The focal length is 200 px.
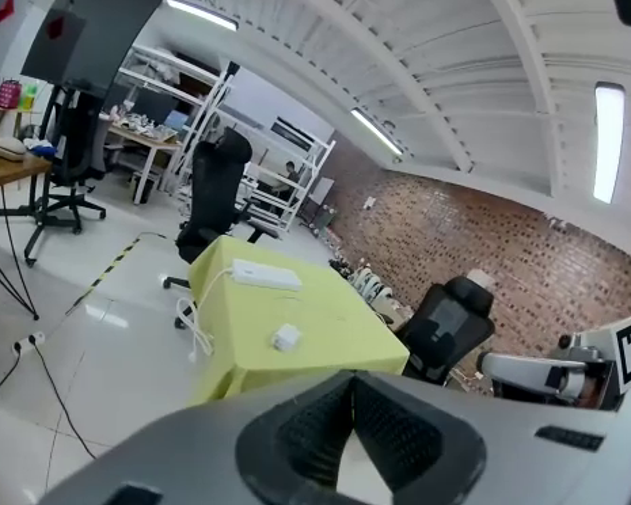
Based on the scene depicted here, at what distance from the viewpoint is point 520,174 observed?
191.0 cm

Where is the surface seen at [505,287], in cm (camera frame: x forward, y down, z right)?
(170.6, 35.5, 213.5)

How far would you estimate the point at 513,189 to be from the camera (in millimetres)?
1943

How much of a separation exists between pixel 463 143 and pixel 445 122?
1.559 ft

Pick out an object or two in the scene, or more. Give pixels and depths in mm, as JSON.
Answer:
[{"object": "strip", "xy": [265, 274], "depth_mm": 608}]

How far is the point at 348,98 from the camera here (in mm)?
3202

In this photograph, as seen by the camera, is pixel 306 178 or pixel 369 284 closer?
pixel 369 284

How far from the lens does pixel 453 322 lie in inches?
41.09

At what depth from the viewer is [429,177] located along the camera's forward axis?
3.272 meters

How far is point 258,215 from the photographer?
155.33 inches

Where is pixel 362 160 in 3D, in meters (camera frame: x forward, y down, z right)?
(5.461, -2.604, 1.270)

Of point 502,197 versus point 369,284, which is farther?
point 369,284

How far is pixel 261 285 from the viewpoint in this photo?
0.587 meters

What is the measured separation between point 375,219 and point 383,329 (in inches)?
144.31

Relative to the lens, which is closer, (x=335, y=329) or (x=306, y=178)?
(x=335, y=329)

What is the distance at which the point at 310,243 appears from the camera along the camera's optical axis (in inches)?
179.69

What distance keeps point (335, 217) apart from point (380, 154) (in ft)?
6.432

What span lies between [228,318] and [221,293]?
10.6 centimetres
